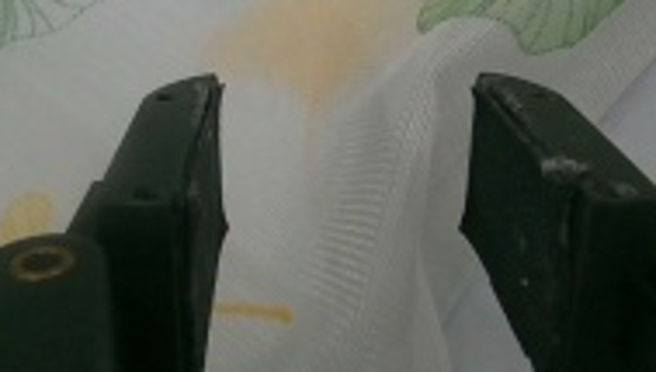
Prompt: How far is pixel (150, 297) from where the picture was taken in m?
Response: I'd say 0.074 meters.

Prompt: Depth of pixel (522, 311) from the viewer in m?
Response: Around 0.089 meters.

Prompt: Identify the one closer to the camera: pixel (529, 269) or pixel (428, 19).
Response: Pixel (529, 269) is closer.

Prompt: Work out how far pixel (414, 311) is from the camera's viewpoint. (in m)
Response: Somewhere near 0.124 meters.

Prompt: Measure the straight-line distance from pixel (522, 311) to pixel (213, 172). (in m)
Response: approx 0.041 meters

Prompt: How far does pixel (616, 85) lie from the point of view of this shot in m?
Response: 0.144 meters from the camera.

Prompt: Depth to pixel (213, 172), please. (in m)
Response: Somewhere near 0.098 meters.

